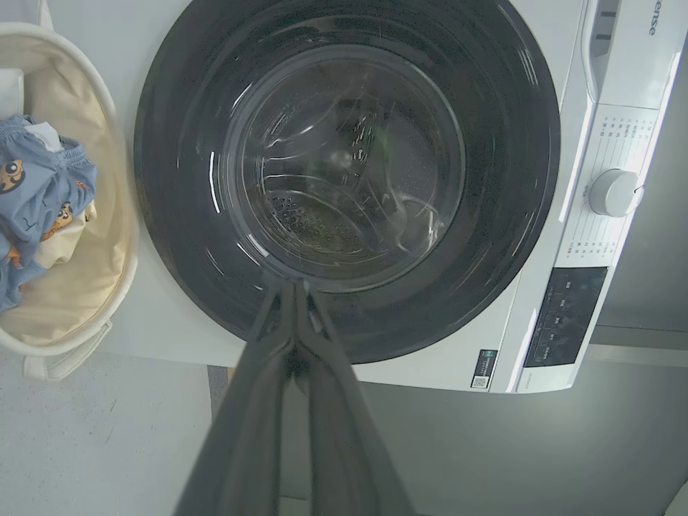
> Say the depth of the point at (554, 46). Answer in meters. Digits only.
0.403
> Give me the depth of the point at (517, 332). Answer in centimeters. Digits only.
53.6
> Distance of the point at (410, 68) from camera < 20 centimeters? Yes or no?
no
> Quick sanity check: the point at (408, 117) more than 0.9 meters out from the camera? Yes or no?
no
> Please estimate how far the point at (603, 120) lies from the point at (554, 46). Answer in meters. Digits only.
0.107
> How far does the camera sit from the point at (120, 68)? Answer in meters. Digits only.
0.428
